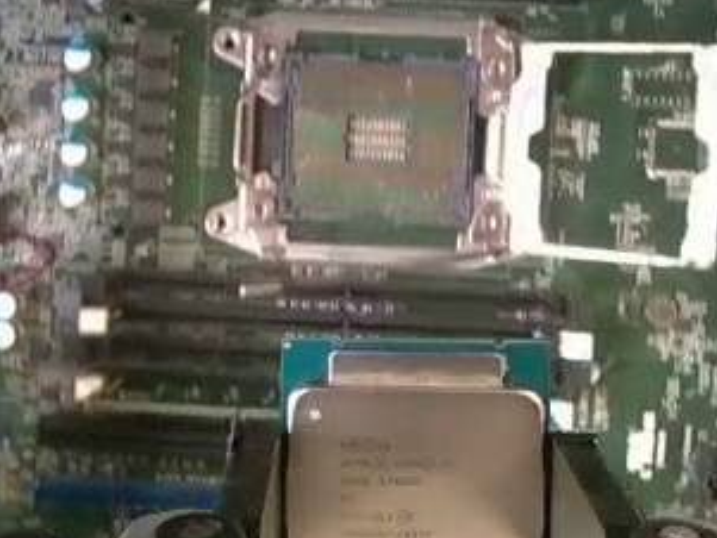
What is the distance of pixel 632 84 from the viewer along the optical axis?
290mm

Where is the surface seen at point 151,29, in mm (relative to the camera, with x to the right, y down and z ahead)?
(-64, -74, 284)

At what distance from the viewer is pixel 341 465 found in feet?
0.53

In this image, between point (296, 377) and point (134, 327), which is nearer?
point (296, 377)

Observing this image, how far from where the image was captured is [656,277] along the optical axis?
29.8 centimetres

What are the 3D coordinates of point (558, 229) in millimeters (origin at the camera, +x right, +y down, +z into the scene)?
(62, -13, 295)

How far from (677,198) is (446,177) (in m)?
0.07

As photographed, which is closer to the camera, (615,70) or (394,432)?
(394,432)

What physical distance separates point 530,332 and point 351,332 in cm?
5.5

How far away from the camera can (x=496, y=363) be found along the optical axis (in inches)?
6.42

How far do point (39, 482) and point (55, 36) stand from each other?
0.14 m

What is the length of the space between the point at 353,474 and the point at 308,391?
0.02m

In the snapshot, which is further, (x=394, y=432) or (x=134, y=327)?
(x=134, y=327)

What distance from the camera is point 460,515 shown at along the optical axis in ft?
0.53

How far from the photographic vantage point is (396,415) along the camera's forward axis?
0.522 feet

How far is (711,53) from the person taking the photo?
0.26m

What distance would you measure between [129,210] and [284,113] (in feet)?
0.19

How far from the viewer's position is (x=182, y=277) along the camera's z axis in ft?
0.96

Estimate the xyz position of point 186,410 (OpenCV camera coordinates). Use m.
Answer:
(-0.053, 0.043, 0.296)

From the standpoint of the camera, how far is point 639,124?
0.29m

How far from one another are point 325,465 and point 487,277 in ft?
0.48
